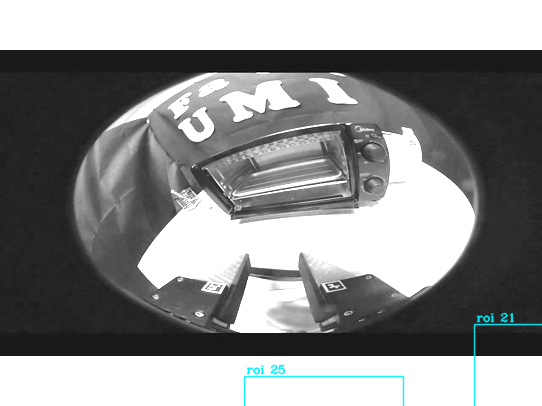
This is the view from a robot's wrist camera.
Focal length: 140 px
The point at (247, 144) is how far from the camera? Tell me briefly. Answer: 19.4 cm from the camera.
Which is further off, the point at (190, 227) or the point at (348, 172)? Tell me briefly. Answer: The point at (190, 227) lies farther out.
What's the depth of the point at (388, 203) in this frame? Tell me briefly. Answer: I'd estimate 20.6 cm.
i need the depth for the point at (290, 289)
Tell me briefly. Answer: 15.2 cm or so.
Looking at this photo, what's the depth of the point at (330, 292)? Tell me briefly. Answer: It's 6.2 cm away.
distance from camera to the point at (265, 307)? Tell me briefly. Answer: It's about 13.6 cm away.
